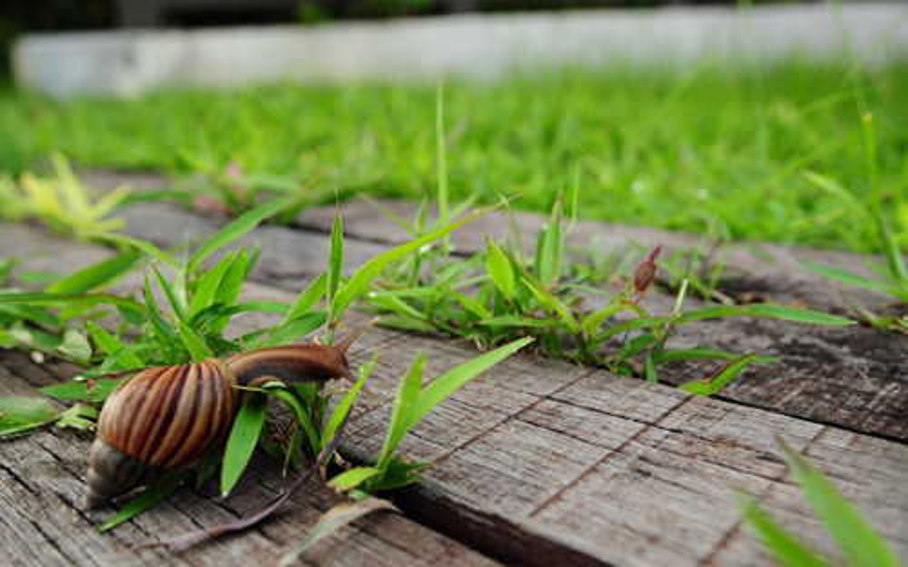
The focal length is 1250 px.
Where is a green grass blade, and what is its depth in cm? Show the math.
Location: (442, 166)
Opposite edges: (438, 82), (445, 258)
Size in pixels = √((445 − 438)² + (258 − 82)²) = 176 px
True size ≈ 6.2 cm
Distance = focal length × true size / size in pixels = 1250 × 6.2 / 176 = 44.0 cm
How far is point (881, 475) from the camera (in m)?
0.326
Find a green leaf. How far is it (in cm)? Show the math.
Location: (387, 260)
Opposite edges: (331, 306), (498, 206)
Size in pixels = √((498 − 331)² + (306 − 206)²) = 195 px
True size ≈ 5.6 cm
Distance = focal length × true size / size in pixels = 1250 × 5.6 / 195 = 35.9 cm
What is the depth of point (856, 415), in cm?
36.7
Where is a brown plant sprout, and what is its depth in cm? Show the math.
Location: (645, 273)
Opposite edges: (634, 302), (660, 244)
Size in pixels = √((660 − 634)² + (302 − 244)²) = 64 px
True size ≈ 2.0 cm
Distance = focal length × true size / size in pixels = 1250 × 2.0 / 64 = 39.1 cm
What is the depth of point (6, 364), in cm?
42.7
